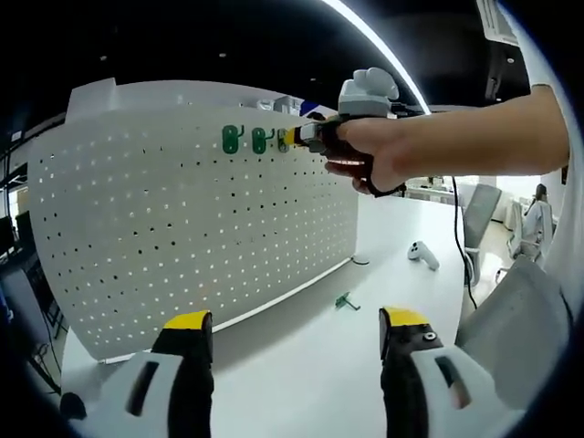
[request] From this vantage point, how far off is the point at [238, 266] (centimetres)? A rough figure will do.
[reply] Roughly 31 centimetres
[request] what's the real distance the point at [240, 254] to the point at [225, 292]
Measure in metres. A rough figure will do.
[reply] Roughly 0.07 metres
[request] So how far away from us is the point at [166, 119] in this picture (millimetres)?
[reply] Roughly 187 millimetres
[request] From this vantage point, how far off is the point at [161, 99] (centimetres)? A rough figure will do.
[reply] Roughly 170 centimetres
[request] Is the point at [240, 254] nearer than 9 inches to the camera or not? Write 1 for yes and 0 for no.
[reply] 0
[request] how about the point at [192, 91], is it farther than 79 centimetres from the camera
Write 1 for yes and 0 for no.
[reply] 1
